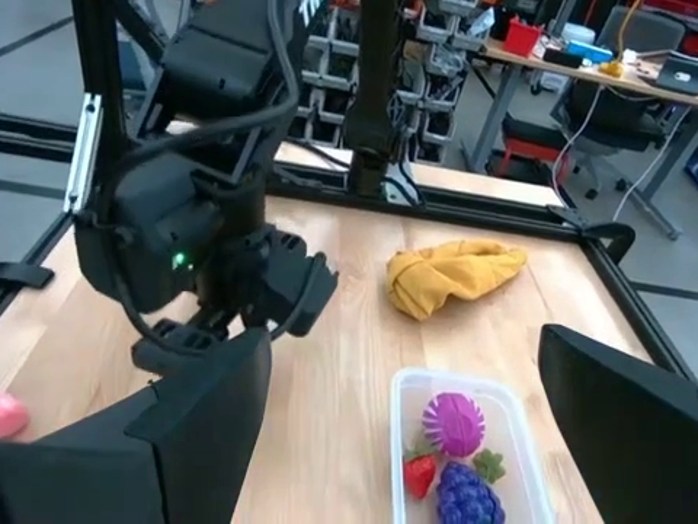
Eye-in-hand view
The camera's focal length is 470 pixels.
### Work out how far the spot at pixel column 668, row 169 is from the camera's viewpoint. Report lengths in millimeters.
2731 mm

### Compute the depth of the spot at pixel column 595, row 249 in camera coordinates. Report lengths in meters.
0.726 m

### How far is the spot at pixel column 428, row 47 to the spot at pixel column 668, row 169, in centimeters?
173.2 cm

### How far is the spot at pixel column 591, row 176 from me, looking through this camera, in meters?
2.993 m

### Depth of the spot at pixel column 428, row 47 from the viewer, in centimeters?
204.0 cm

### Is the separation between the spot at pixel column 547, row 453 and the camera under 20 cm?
no

